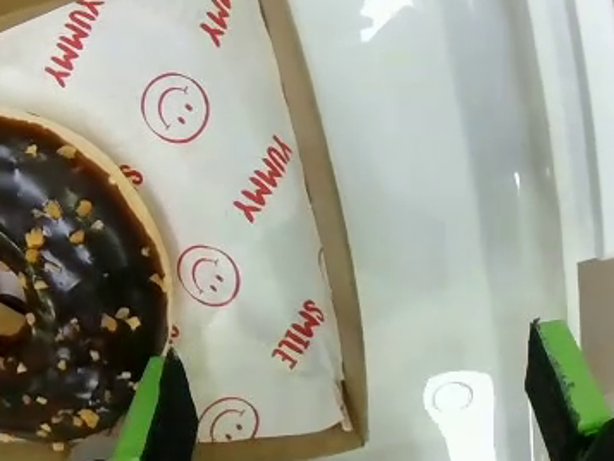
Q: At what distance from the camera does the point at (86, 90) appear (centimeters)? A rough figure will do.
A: 14 centimeters
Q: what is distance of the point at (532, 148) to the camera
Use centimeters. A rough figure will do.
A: 14 centimeters
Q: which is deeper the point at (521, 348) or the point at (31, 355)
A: The point at (521, 348)
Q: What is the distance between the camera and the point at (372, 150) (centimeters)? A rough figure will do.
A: 15 centimeters
